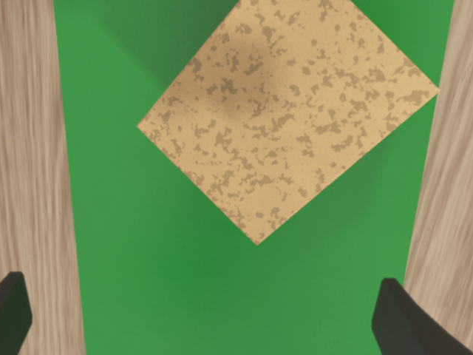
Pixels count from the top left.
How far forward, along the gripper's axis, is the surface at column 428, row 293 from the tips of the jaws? Approx. 130 millimeters.
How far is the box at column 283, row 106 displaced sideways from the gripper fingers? Right by 27 millimeters.
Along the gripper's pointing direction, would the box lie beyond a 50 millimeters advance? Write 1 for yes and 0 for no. 1
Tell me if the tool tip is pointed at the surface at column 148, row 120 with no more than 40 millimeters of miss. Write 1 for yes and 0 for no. 1
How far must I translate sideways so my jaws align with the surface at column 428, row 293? Right by 129 millimeters.
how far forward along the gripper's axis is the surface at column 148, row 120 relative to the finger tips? Approx. 95 millimeters.
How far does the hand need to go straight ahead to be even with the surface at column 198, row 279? Approx. 168 millimeters.
